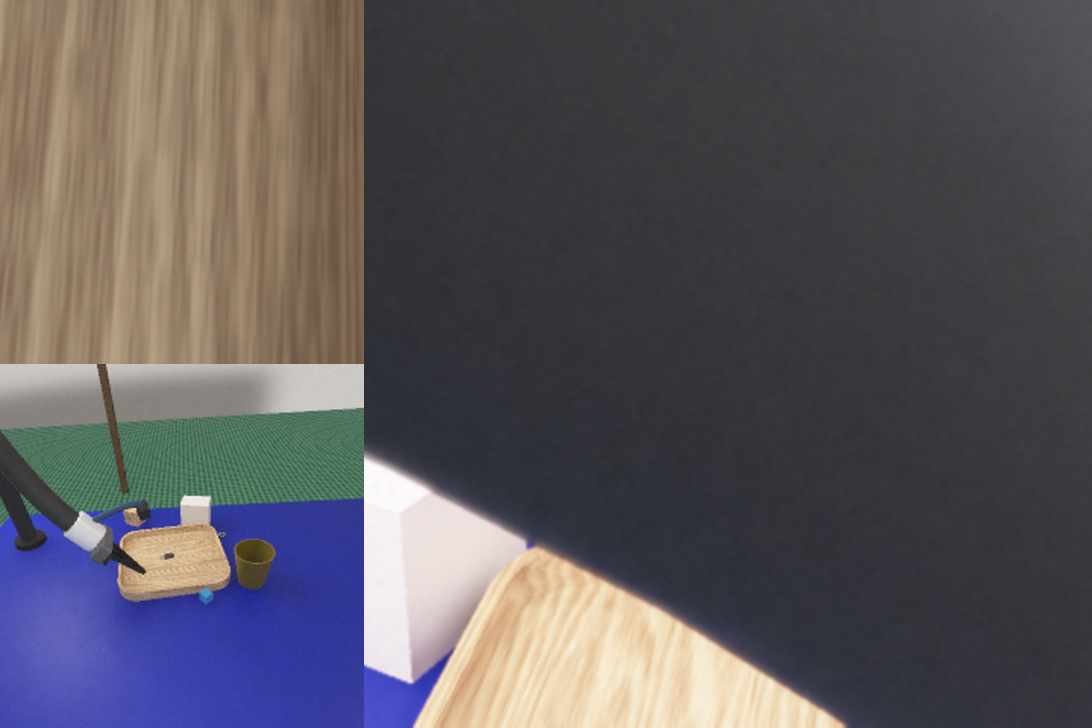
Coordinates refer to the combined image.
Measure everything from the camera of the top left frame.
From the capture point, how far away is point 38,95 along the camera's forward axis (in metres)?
0.195

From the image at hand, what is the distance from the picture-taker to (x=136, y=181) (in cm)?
19.4

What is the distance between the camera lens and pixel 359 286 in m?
0.184

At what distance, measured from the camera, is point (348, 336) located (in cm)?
18.6

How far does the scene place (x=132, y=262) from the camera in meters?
0.188

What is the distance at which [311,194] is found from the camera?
201mm
